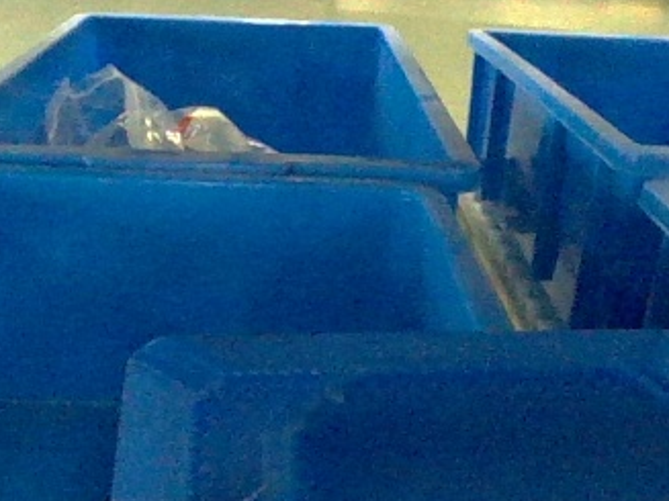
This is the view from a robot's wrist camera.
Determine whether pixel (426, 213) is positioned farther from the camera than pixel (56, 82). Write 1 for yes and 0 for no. 0
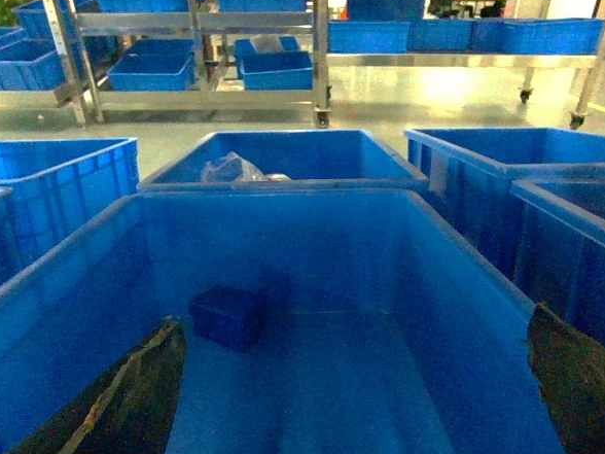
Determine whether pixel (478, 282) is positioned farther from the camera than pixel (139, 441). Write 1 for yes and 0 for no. 1
